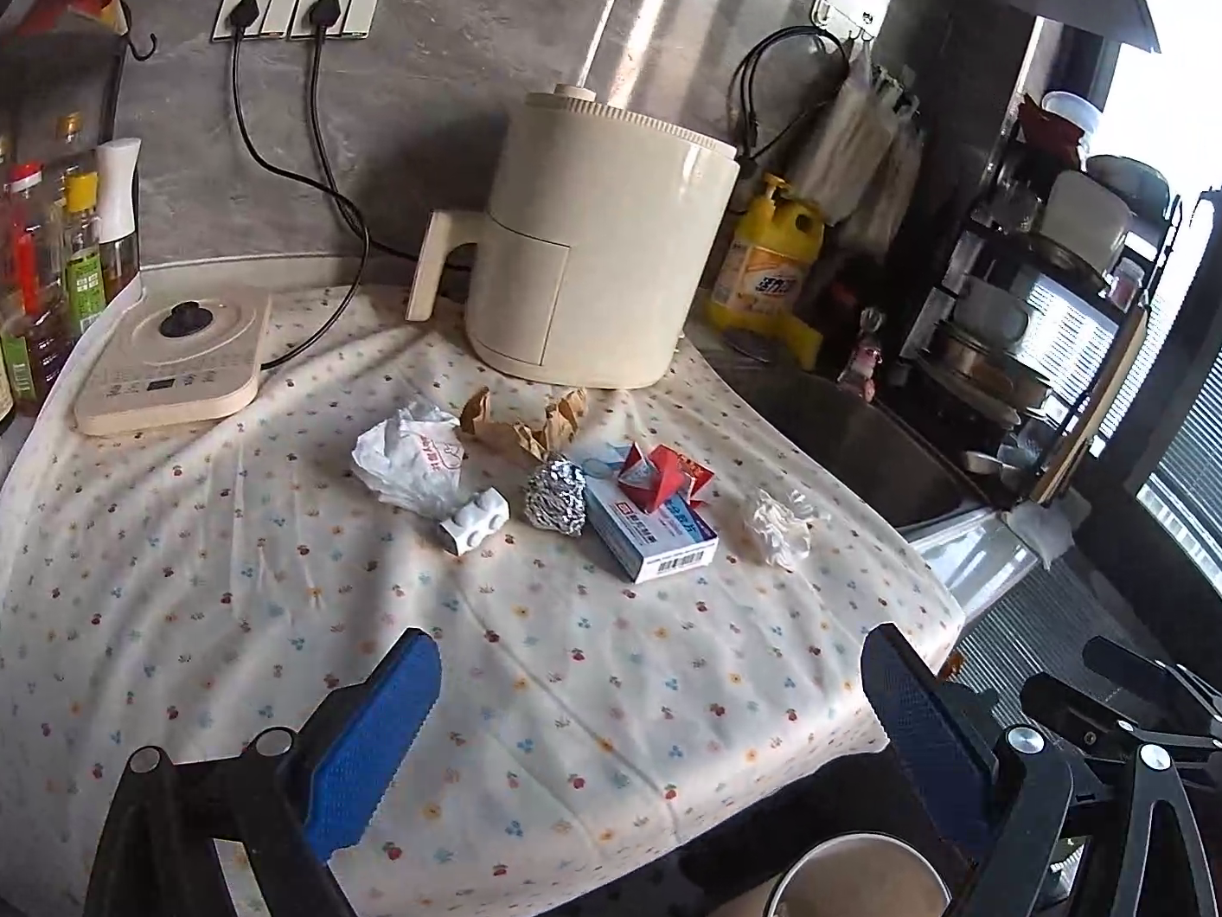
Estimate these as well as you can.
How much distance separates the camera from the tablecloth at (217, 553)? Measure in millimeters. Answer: About 227 mm from the camera.
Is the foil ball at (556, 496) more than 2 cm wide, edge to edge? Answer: Yep
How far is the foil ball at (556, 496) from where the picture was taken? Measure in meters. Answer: 0.311 m from the camera.
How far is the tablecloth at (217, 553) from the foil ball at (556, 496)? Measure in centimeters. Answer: roughly 21.0 cm
